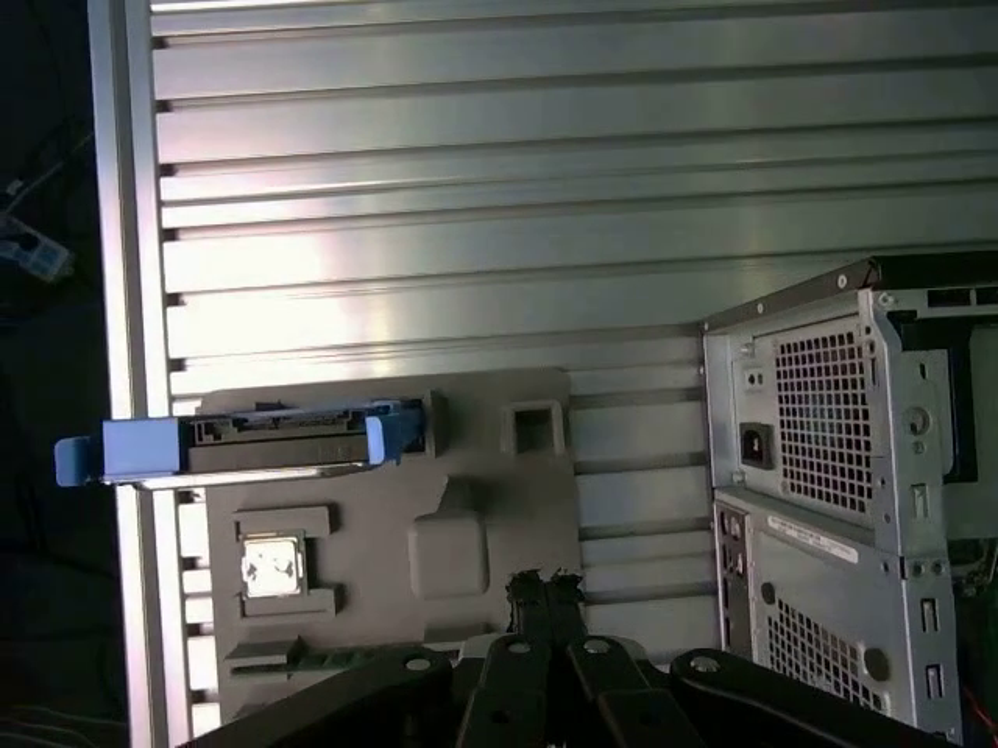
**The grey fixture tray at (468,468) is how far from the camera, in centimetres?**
36.4 centimetres.

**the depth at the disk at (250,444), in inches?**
8.5 inches.

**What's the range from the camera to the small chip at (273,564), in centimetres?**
34.5 centimetres.

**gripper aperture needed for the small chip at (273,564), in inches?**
1.3 inches.

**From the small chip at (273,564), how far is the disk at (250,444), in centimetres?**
15.8 centimetres.

